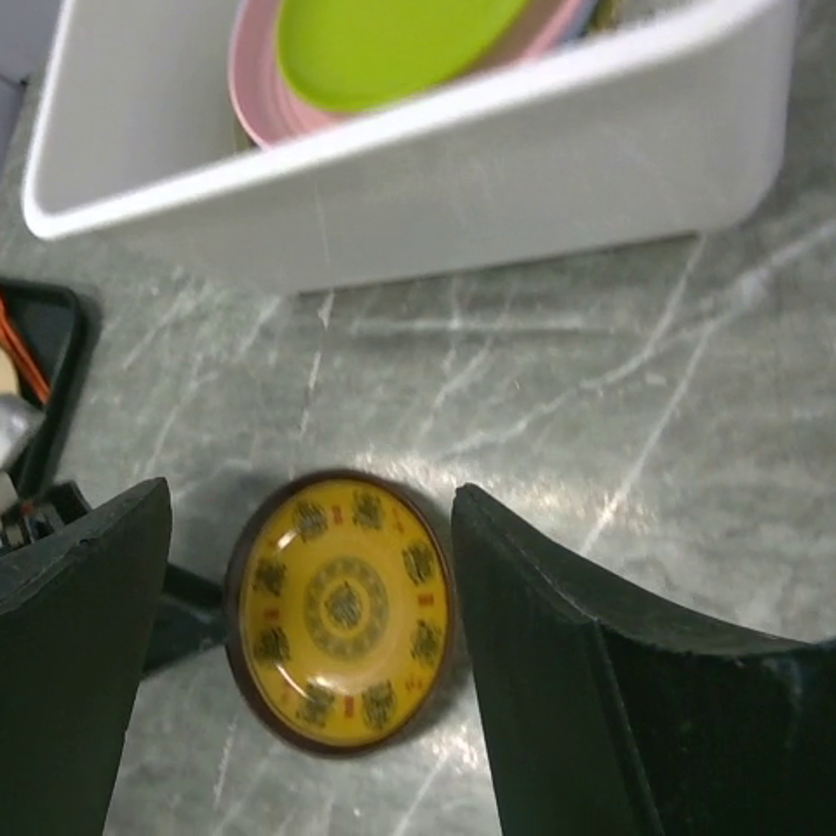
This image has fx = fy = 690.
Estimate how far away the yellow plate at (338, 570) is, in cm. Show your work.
Real size ≈ 14.7 cm
Edges: (339, 471), (339, 753)
Size in the image = 753 - 471 = 282 px
Distance from the camera = focal length · real size / size in the image = 690 · 14.7 / 282 = 36.0 cm
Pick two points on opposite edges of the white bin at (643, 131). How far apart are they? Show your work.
Real size ≈ 34.1 cm
Edges: (32, 146), (781, 146)
Size in the image = 781 - 32 = 749 px
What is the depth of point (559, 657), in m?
0.078
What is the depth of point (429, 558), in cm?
34.8
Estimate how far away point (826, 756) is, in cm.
4.1
